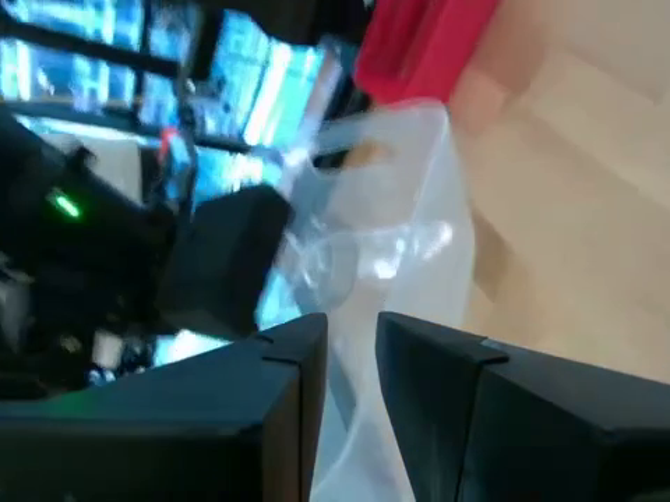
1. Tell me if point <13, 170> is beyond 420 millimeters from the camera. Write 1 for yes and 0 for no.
0
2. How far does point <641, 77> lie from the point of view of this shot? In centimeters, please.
Somewhere near 30.0 centimeters.
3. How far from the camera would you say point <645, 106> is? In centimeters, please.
Close to 29.7 centimeters.
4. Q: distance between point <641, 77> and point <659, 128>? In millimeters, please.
38 millimeters
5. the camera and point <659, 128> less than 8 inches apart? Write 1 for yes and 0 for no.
0
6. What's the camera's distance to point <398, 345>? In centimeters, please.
Close to 8.9 centimeters.
